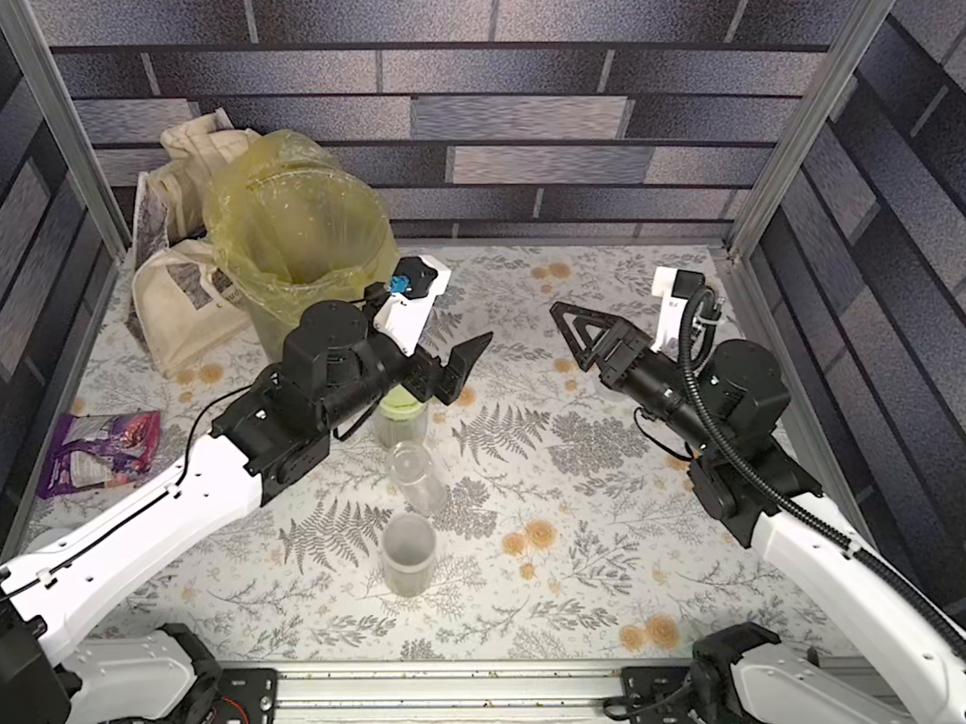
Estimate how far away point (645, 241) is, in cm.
127.8
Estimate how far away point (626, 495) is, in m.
0.921
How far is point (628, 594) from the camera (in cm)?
83.6
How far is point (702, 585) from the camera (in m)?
0.846
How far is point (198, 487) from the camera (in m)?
0.496
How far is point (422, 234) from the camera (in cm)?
127.0
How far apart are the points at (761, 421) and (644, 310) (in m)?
0.595
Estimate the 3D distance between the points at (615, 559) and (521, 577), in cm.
13.0
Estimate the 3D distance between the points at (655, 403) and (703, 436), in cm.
5.3
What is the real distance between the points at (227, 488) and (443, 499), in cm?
48.0
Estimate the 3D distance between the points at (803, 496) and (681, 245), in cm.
76.6
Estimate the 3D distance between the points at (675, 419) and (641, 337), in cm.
8.5
